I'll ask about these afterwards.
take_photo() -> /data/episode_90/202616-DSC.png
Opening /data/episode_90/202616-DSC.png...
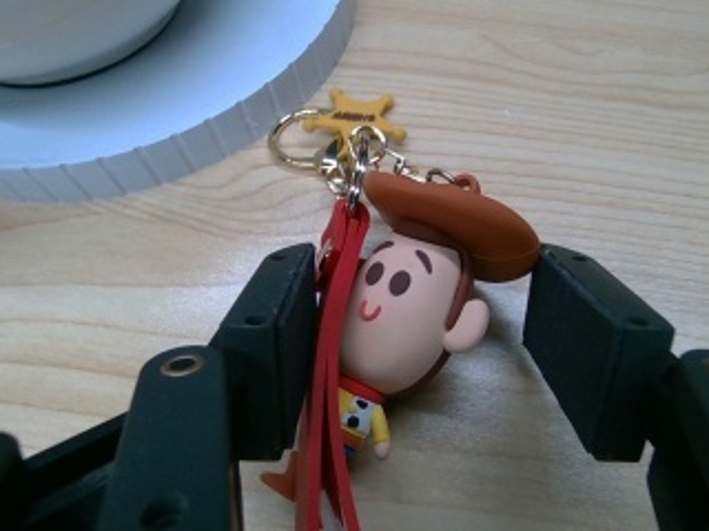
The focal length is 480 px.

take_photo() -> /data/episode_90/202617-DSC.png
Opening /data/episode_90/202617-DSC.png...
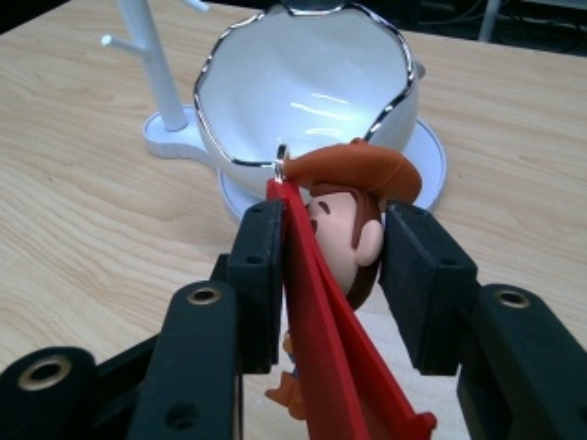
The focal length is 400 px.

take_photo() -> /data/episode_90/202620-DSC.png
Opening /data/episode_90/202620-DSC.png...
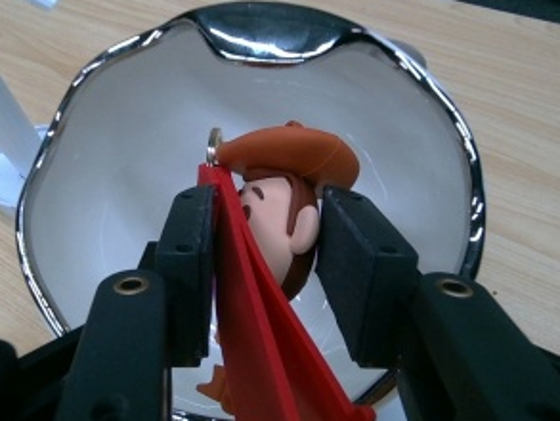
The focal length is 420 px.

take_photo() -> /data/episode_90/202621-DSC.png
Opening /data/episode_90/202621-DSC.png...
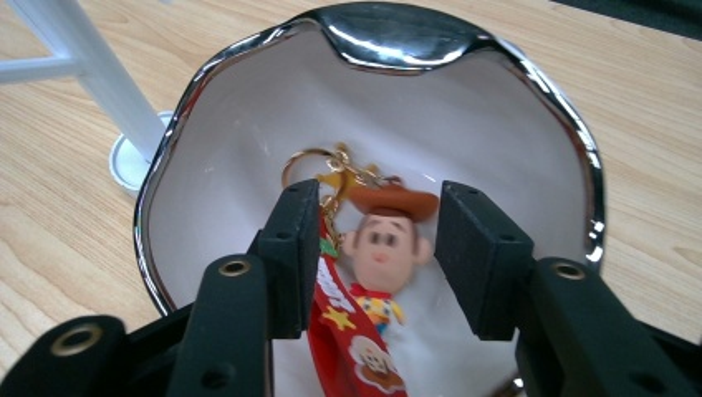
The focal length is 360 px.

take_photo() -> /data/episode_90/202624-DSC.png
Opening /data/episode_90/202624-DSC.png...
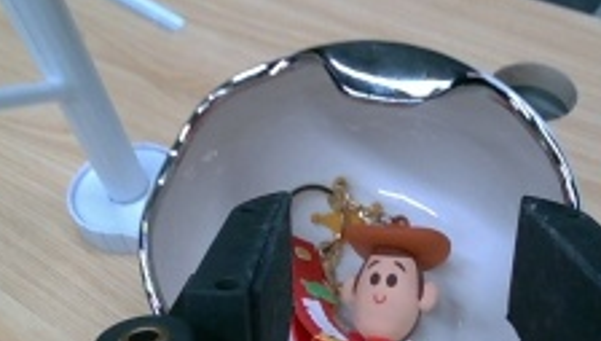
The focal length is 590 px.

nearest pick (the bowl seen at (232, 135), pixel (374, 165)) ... The bowl seen at (232, 135)
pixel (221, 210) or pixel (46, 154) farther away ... Pixel (46, 154)
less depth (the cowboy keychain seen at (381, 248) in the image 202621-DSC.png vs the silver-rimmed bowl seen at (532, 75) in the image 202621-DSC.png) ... The silver-rimmed bowl
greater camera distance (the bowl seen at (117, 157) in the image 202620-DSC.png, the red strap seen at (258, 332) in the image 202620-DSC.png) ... The bowl
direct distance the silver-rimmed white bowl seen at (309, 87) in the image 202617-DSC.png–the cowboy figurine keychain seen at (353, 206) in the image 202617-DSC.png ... 22 centimeters
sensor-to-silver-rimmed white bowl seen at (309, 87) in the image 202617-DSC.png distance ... 31 centimeters
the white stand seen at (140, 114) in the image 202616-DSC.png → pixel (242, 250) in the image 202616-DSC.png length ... 5 centimeters
